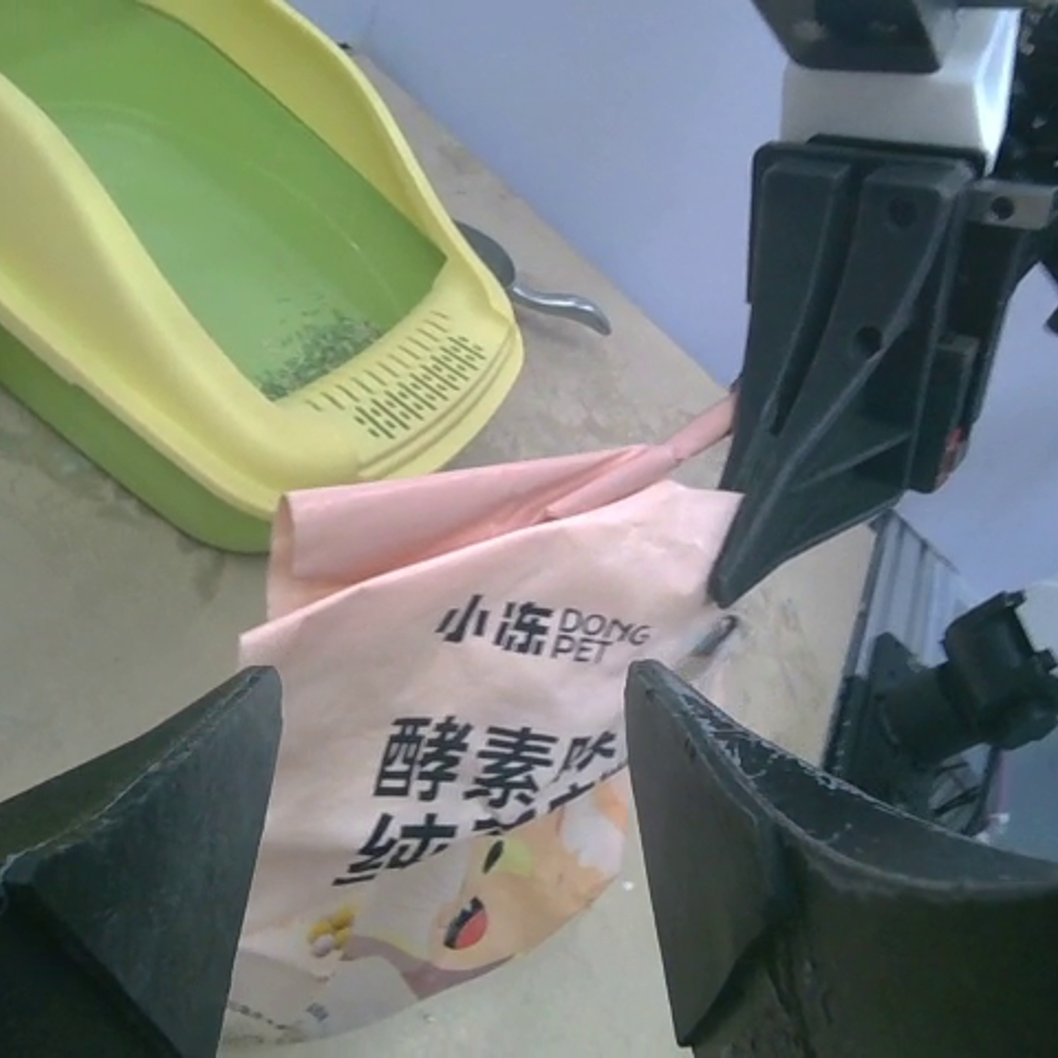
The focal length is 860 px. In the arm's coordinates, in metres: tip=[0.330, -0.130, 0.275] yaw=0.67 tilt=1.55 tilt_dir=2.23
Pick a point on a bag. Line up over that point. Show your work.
Bag: at (466, 616)
Spot straight below the gripper: (130, 997)
Offset right in the image ≈ 0.021 m
Offset up in the image ≈ 0.042 m
Image right, in the arm's axes = (cos(yaw), sin(yaw)) = (cos(0.67), sin(0.67)) = (0.784, 0.621)
Image up, in the arm's axes = (-sin(yaw), cos(yaw)) = (-0.621, 0.784)
Move = offset right × image right + offset up × image up = 0.021 × (0.784, 0.621) + 0.042 × (-0.621, 0.784) = (-0.010, 0.046) m
New position = tip + move = (0.330, -0.130) + (-0.010, 0.046) = (0.320, -0.084) m
Distance to move = √((-0.010)² + 0.046²) = 0.047 m
Lined up before the move (within 0.02 m)? 0.047 ≥ 0.02, so no
